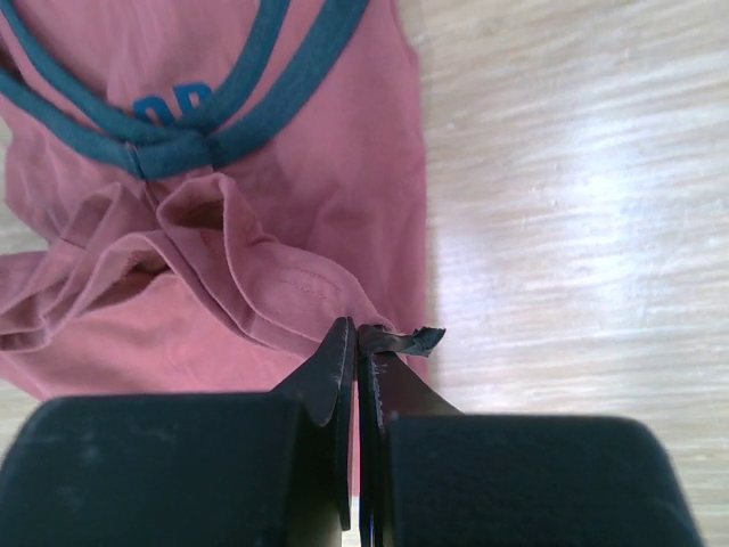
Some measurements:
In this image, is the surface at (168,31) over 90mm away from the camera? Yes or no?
Yes
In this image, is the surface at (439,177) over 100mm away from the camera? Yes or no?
Yes
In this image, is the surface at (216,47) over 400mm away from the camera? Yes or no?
No
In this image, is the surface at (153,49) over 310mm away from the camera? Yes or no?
No
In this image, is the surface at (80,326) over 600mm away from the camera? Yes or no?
No
